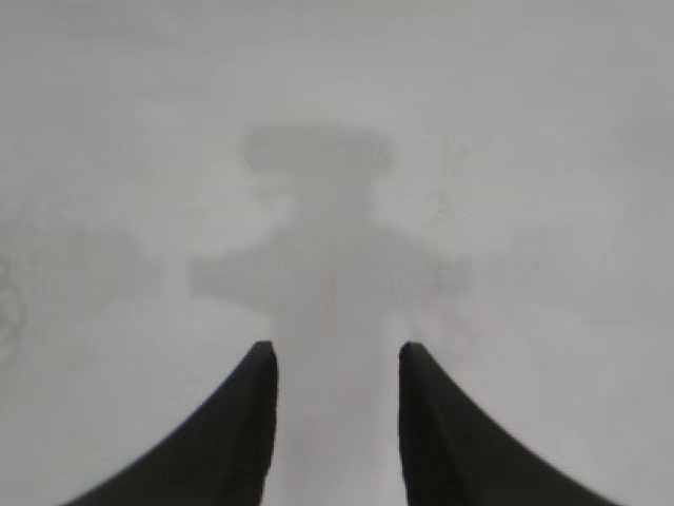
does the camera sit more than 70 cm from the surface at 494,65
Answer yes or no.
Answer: No
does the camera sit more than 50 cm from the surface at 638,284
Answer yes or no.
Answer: No
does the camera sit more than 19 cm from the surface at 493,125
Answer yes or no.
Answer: Yes
